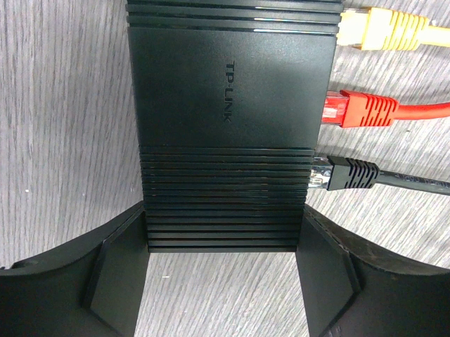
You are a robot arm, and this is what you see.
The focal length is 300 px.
Are the gripper fingertips closer than 200 mm to the black ribbed plastic switch box near [231, 105]?
=> Yes.
